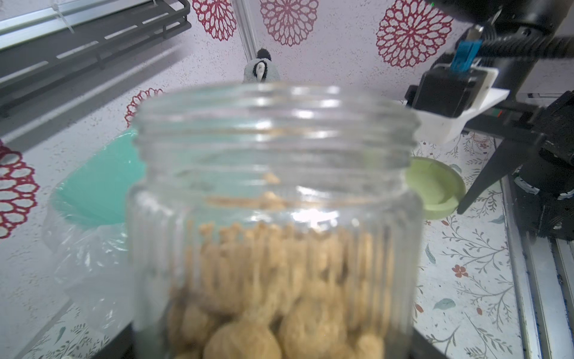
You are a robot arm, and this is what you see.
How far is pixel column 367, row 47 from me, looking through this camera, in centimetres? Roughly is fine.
62
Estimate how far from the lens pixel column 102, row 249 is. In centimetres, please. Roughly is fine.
16
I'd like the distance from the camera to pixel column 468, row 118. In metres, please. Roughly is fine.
0.15
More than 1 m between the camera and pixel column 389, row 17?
no
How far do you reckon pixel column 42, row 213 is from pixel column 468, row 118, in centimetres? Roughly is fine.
65
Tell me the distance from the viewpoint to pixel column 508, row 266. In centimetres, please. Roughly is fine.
30
